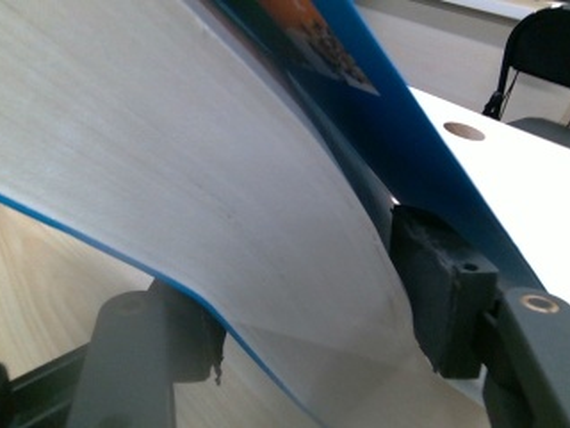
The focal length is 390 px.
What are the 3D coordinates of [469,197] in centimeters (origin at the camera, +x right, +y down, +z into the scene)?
(4.0, -0.4, 8.5)

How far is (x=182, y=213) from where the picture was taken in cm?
6.4

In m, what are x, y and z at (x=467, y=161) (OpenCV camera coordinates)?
(0.185, -0.053, 0.394)

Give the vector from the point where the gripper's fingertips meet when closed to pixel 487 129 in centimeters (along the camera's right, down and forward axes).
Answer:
(24.3, -11.1, 36.9)

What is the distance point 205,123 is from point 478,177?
365mm

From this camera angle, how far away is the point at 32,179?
2.20 inches

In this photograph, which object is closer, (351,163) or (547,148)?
(351,163)

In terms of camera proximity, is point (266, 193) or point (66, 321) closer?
point (266, 193)

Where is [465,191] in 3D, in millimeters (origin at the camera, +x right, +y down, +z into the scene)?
(39, -5, 85)

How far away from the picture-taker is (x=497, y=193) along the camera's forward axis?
34.8cm

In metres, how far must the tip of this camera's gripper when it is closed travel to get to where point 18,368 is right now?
0.143

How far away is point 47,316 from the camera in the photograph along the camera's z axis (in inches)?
7.22

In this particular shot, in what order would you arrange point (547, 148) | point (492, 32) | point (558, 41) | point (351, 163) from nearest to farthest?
point (351, 163), point (547, 148), point (558, 41), point (492, 32)

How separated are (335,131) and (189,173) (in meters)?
0.044

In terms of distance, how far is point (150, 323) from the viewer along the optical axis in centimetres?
6.3

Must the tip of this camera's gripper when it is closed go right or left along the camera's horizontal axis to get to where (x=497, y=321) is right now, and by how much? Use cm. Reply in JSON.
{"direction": "right", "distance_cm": 3.0}

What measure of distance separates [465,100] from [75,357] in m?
1.808

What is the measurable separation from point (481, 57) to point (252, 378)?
66.48 inches

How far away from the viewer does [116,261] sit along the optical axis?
21.7 cm

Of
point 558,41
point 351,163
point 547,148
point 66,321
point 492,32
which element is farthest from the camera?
point 492,32

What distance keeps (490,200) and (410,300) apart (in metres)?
0.292

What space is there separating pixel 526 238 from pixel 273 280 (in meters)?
0.292

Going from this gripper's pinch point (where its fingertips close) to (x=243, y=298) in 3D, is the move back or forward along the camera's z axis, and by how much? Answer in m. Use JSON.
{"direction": "back", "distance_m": 0.040}

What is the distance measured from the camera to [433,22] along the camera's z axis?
1581 millimetres

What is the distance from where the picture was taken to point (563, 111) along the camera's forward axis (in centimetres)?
147.9

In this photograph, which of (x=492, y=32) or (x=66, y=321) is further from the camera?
(x=492, y=32)

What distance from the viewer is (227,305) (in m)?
0.072
